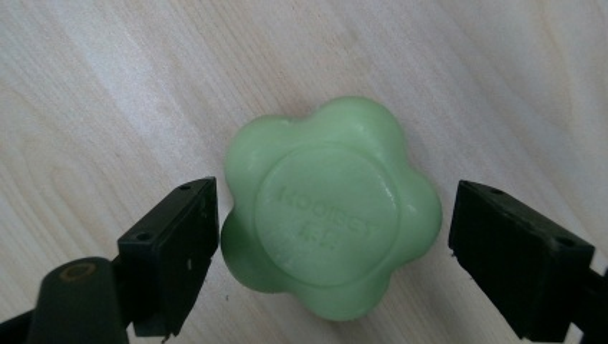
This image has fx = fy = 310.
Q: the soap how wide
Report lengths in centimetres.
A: 5.7 centimetres, roughly.
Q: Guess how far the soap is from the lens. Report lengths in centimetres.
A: 8.1 centimetres from the camera.
